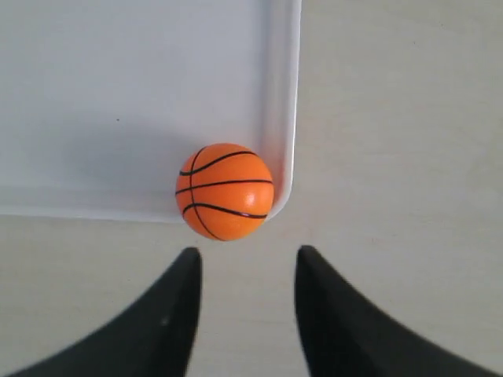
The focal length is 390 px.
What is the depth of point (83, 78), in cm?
26.5
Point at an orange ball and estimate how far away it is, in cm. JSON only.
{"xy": [224, 182], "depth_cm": 21.2}
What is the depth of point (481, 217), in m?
0.26
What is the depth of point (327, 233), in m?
0.27
